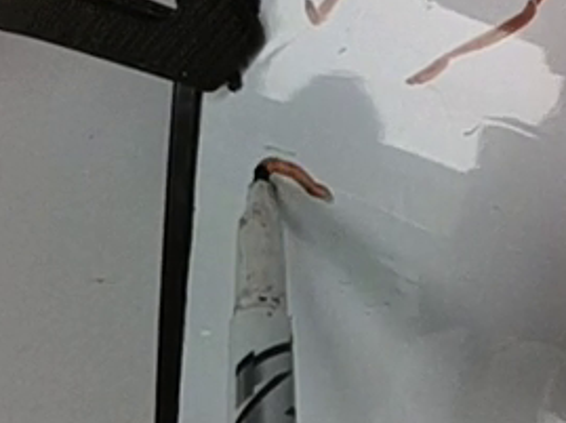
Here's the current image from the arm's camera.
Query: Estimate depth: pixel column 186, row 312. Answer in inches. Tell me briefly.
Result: I'd say 6.2in.
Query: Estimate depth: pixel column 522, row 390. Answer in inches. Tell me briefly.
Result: I'd say 5.2in.
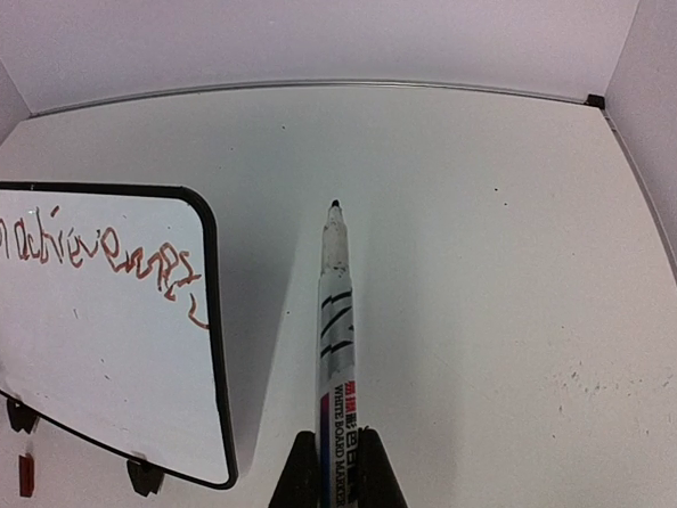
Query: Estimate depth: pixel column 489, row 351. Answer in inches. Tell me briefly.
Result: I'd say 12.1in.
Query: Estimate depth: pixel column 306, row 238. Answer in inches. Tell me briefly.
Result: I'd say 15.1in.
